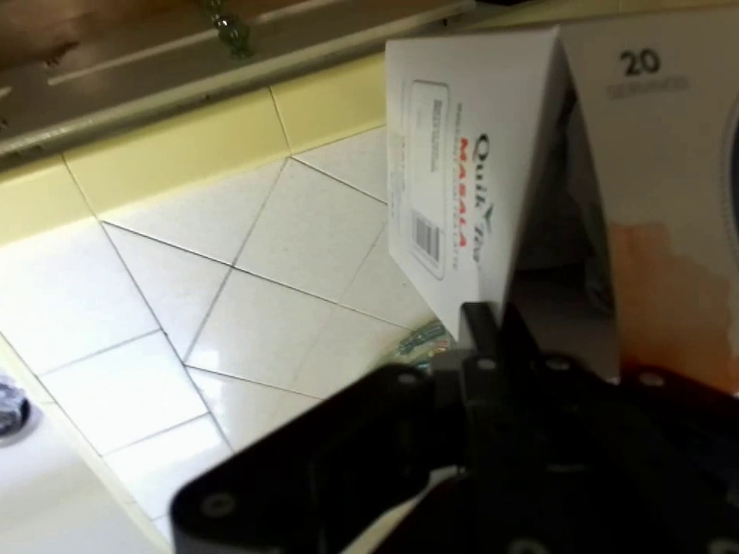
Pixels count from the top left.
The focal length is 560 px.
Where in the image can you see the box? Not visible? Then just say 'can't see it'. -> (455,153)
i need the depth for point (179,241)
Measure in m. -> 0.467 m.
